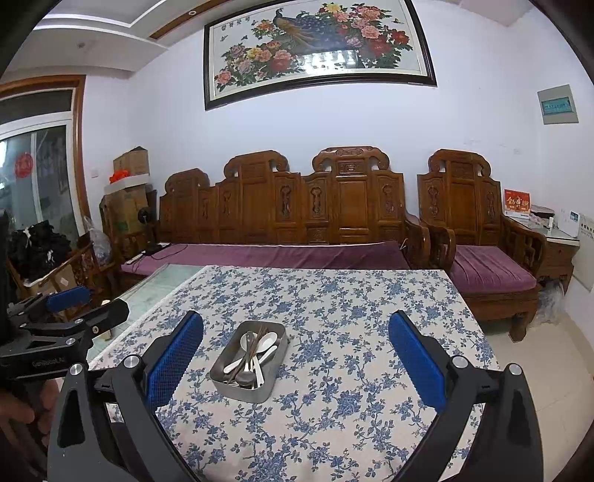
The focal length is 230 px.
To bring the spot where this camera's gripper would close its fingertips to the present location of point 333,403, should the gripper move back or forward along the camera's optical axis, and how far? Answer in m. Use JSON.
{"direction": "forward", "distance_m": 0.236}

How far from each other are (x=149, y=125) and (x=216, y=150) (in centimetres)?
98.4

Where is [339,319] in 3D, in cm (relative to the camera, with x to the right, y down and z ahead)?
(12.2, 19.4, 61.7)

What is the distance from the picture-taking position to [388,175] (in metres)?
1.365

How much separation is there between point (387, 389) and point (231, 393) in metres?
0.313

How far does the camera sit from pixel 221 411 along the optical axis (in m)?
0.354

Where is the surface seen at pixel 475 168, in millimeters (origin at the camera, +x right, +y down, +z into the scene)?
(1255, -570, 1150)

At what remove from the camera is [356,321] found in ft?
1.956

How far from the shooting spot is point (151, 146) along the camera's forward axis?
1.813m

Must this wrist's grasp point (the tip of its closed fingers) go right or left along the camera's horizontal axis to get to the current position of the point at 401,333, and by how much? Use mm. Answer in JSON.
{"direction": "right", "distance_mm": 51}

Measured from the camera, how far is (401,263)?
44.30 inches

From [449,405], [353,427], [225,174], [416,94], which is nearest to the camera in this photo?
[449,405]

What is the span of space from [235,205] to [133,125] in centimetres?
172.1

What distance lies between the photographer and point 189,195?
1.806 m

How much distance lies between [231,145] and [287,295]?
1.383 meters

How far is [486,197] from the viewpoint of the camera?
1.159 meters

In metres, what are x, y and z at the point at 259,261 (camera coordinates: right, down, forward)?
(-0.208, 0.068, 1.308)

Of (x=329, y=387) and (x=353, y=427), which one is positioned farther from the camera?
(x=329, y=387)

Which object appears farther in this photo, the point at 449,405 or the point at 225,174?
the point at 225,174

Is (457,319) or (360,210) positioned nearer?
(457,319)

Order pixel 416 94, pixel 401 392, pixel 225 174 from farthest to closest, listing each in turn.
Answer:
pixel 225 174 → pixel 416 94 → pixel 401 392

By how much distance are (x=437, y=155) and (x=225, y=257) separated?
1.590 m

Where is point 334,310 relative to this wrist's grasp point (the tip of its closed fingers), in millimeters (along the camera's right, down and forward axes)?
(113, 143, 526)

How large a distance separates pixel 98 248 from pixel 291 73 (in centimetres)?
208.4

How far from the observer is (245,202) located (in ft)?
5.476

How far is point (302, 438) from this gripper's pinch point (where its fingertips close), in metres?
0.335

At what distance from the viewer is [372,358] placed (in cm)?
46.1
